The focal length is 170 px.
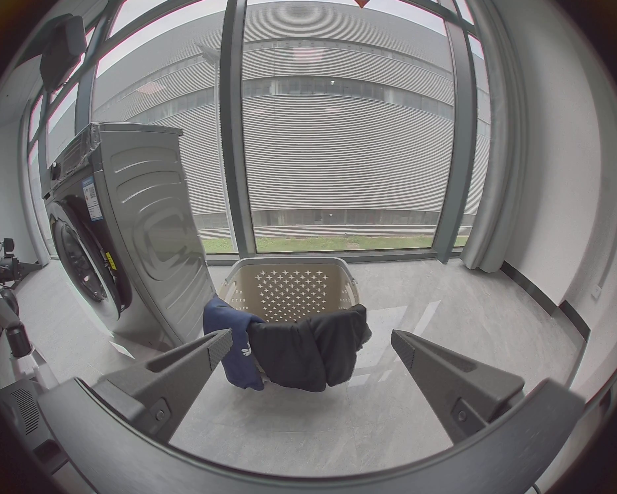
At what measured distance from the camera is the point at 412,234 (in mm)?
1224

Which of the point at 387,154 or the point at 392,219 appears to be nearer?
the point at 387,154

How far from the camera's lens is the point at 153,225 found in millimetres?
426

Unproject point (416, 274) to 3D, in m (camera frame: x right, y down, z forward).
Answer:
(0.727, 0.189, 1.047)

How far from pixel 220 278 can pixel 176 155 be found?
2.520ft

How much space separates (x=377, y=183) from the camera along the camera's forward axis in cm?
103.3

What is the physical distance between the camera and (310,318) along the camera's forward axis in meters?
0.381

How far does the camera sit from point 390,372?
0.516 metres

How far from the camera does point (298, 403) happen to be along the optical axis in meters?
0.438

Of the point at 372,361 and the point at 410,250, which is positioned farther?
the point at 410,250

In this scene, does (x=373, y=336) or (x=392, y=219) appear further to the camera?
(x=392, y=219)

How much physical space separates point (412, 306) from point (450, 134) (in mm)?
1200

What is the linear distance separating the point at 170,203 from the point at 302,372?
693 millimetres

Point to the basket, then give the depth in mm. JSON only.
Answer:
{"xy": [289, 262], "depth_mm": 583}

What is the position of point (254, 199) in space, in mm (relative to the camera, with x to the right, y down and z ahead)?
(-343, -299, 1041)

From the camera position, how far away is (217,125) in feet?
2.568

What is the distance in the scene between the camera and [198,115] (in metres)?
0.738

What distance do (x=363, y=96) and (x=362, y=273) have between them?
108.9 centimetres
